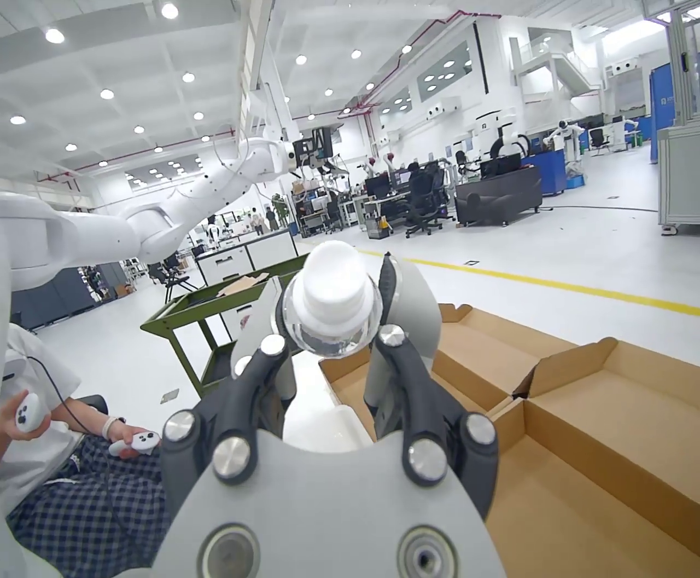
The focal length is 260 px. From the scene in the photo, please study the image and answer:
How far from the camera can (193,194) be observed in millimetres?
607

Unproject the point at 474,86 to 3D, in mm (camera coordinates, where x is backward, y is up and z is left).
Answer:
(-4812, 3756, -2628)

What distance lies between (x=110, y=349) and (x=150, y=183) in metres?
5.153

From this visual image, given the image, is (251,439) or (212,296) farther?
(212,296)

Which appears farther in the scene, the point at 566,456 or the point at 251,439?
the point at 566,456

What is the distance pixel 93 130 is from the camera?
481.0 centimetres

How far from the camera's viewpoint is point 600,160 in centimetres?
471.6

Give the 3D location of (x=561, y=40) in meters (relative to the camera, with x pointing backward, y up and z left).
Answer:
(-4.078, 4.259, -3.966)

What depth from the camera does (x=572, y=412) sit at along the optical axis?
31.8cm

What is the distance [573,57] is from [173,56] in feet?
22.419

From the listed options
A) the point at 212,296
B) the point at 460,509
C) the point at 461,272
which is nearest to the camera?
the point at 460,509

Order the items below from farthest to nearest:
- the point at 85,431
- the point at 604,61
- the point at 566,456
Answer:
the point at 604,61 > the point at 85,431 > the point at 566,456

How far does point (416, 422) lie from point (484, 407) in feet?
1.506

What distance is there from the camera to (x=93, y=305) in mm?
5303

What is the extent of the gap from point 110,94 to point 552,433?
6.426 m

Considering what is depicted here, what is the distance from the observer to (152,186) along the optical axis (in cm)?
648.1

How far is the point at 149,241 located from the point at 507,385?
74.0cm

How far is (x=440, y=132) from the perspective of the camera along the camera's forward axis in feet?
18.396

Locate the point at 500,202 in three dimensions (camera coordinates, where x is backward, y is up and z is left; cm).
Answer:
(-342.4, 104.1, -216.7)

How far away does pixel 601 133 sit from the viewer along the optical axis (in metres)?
4.545

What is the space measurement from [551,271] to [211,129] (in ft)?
25.315

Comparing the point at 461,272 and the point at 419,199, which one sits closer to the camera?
the point at 461,272

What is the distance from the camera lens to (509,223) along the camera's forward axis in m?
3.586
